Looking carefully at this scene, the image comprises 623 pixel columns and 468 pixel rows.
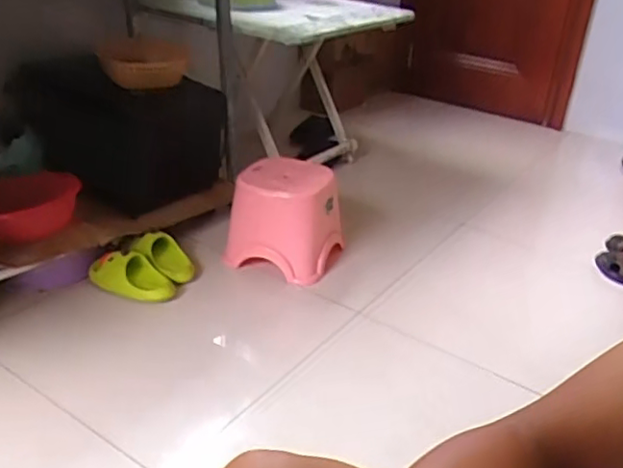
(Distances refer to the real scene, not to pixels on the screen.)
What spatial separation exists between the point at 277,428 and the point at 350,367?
7.74 inches

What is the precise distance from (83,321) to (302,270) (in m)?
0.529

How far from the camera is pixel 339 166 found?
2129 millimetres

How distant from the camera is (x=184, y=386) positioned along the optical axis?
4.650 ft

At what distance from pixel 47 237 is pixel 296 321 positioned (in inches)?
23.72

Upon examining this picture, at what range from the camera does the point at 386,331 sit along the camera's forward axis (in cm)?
136.0

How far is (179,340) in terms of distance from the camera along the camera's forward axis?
4.730ft

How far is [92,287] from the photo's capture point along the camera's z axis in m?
1.411

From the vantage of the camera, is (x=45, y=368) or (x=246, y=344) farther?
(x=246, y=344)

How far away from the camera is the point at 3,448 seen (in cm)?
111.5

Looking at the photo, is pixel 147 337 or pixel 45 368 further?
pixel 147 337

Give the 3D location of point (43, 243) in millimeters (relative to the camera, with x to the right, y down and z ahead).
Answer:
(-563, 19, 1316)

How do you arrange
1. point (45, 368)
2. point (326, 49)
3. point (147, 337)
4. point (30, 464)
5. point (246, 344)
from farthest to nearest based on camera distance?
1. point (326, 49)
2. point (246, 344)
3. point (147, 337)
4. point (45, 368)
5. point (30, 464)

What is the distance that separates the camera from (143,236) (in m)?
1.479

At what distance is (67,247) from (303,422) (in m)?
0.640

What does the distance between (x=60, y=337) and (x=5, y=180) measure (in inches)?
15.58

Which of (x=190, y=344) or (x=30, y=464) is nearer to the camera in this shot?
(x=30, y=464)

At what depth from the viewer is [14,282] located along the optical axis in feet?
4.422

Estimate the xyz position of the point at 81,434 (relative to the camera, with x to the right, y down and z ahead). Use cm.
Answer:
(-41.6, 36.3, 112.9)

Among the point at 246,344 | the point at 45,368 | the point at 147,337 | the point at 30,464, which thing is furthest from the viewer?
the point at 246,344

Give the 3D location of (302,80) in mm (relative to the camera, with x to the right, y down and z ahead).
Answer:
(-33, -559, 2228)

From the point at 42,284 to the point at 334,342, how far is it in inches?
26.42

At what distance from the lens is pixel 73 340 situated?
1.297 m
